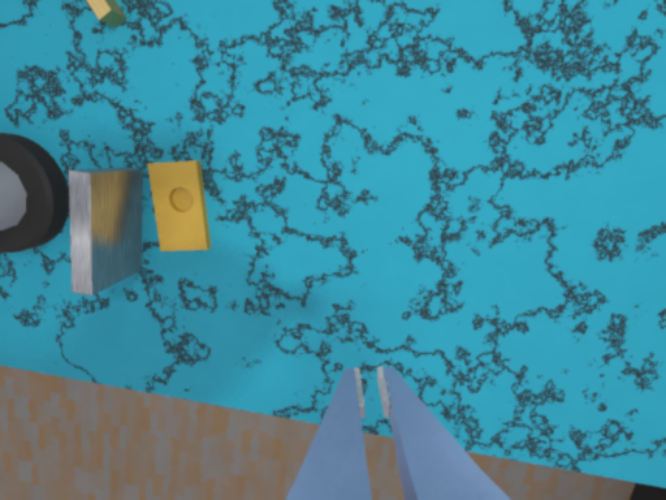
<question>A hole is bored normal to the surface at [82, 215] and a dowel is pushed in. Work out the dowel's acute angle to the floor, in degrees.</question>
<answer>approximately 89 degrees</answer>
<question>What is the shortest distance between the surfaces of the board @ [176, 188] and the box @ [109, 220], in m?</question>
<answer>approximately 0.008 m</answer>
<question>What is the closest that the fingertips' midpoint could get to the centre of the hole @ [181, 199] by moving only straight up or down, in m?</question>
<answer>approximately 0.142 m</answer>
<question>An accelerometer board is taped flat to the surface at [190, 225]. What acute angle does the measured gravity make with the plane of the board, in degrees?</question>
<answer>approximately 90 degrees</answer>
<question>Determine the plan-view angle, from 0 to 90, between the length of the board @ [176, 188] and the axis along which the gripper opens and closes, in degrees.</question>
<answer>approximately 89 degrees</answer>
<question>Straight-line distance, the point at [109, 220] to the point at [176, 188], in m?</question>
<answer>approximately 0.051 m</answer>
